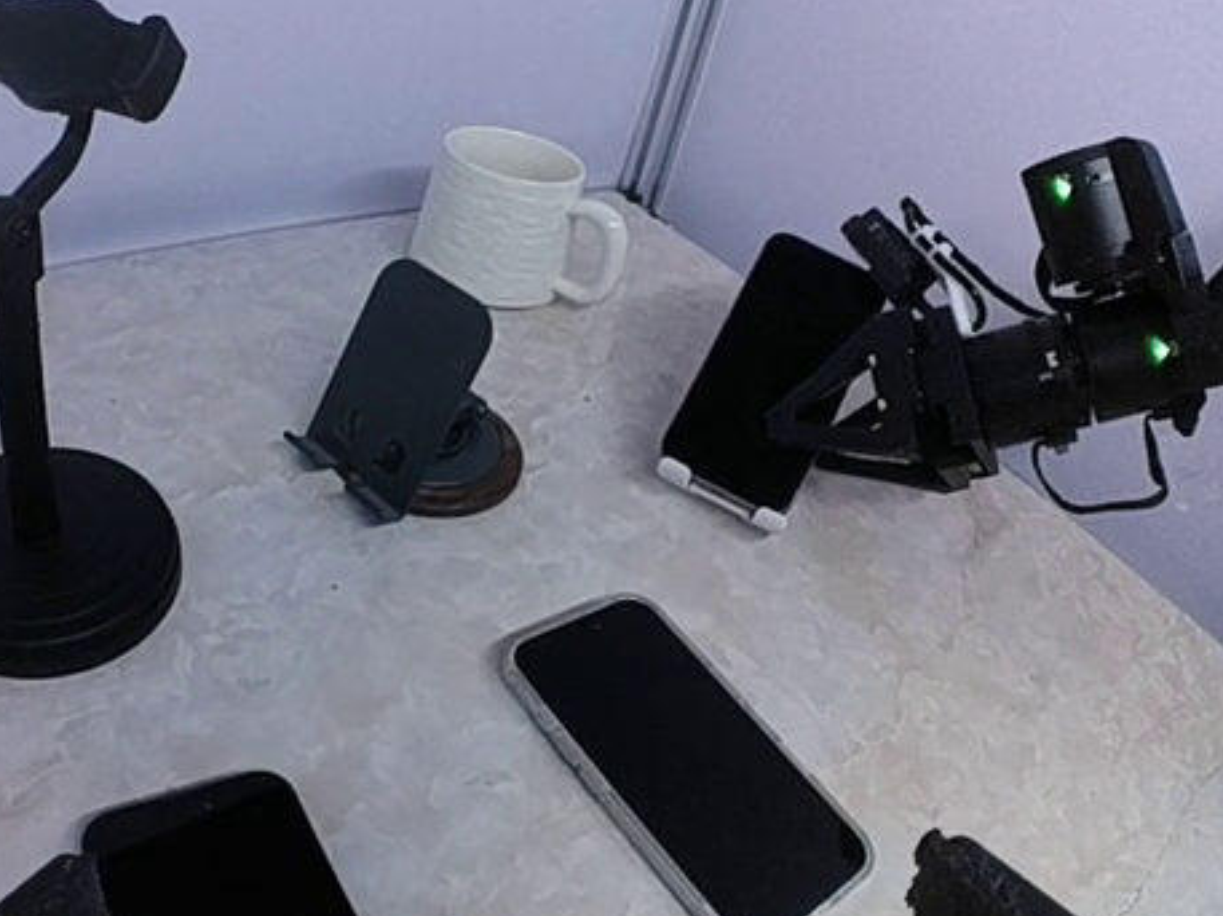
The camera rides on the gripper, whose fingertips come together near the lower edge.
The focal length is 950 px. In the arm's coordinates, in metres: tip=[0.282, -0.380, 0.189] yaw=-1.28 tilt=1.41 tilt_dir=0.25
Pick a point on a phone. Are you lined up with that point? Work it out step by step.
Phone: pixel (756, 850)
Going straight down, the gripper lands: below the picture
Gap right in the picture ≈ 0.128 m
Gap up in the picture ≈ 0.112 m
Picture right, in the arm's axes = (cos(yaw), sin(yaw)) = (cos(-1.28), sin(-1.28)) = (0.287, -0.958)
Picture up, in the arm's axes = (-sin(yaw), cos(yaw)) = (0.958, 0.287)
Move = gap right × picture right + gap up × picture up = 0.128 × (0.287, -0.958) + 0.112 × (0.958, 0.287) = (0.144, -0.090) m
Target = tip + move = (0.282, -0.380) + (0.144, -0.090) = (0.426, -0.470) m
Distance to move = √(0.144² + (-0.090)²) = 0.170 m
Lined up (within 0.02 m)? 0.170 ≥ 0.02, so no
